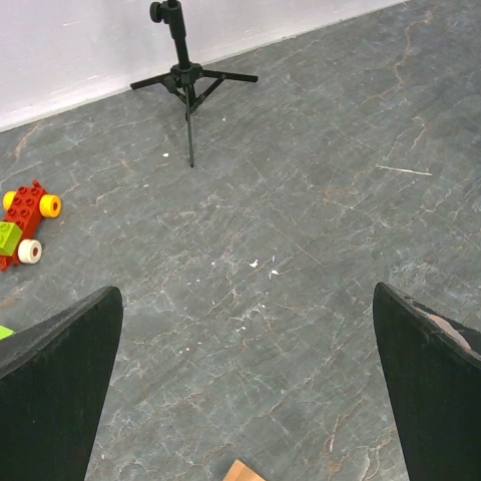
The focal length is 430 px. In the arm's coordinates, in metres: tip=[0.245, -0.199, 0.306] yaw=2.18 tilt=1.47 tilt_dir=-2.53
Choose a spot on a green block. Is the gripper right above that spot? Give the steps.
Green block: at (1, 234)
Spot straight below the gripper: (260, 439)
Offset right in the image ≈ -0.274 m
Offset up in the image ≈ 0.196 m
Image right, in the arm's axes = (cos(yaw), sin(yaw)) = (cos(2.18), sin(2.18)) = (-0.572, 0.820)
Image up, in the arm's axes = (-sin(yaw), cos(yaw)) = (-0.820, -0.572)
Move = offset right * image right + offset up * image up = -0.274 * (-0.572, 0.820) + 0.196 * (-0.820, -0.572) = (-0.004, -0.337) m
Goal = tip + move = (0.245, -0.199) + (-0.004, -0.337) = (0.241, -0.536) m
Length of the move = sqrt((-0.004)^2 + (-0.337)^2) = 0.337 m
Lined up (within 0.02 m)? 0.337 >= 0.02, so no
